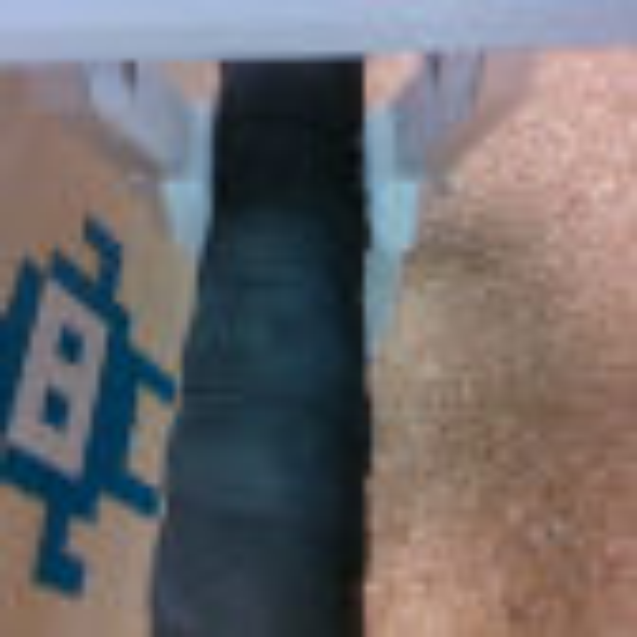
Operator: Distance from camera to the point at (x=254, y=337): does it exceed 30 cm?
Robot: no
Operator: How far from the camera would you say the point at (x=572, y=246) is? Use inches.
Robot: 11.3
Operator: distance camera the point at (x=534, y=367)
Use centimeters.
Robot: 27.0
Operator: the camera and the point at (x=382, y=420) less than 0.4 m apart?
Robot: yes
